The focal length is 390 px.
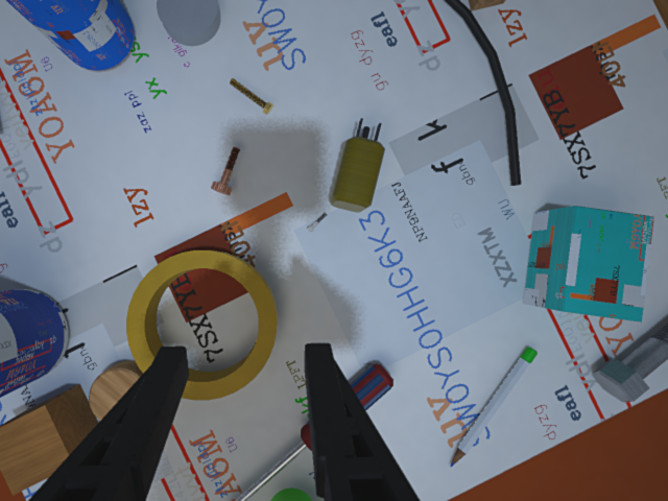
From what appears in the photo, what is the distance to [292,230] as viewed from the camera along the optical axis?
285 mm

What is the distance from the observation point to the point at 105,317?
0.267 m

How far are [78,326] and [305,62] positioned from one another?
0.254 metres

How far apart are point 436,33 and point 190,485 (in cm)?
37.8

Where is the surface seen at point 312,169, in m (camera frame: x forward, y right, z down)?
(0.287, -0.017, -0.060)

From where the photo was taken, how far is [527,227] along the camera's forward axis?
30.7 cm

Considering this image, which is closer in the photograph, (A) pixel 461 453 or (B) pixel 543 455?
(A) pixel 461 453

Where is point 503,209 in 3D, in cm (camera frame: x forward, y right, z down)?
(30.5, 12.4, -3.1)

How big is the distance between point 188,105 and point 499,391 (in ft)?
1.008

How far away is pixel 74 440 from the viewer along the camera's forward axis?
0.768 feet

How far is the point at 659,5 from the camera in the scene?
520 mm

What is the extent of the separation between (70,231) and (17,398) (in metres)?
0.126

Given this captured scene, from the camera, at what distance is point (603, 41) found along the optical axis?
1.038 ft

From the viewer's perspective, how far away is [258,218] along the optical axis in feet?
0.924

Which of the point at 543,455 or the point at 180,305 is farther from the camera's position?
the point at 543,455

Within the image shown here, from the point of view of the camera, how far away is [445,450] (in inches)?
11.67
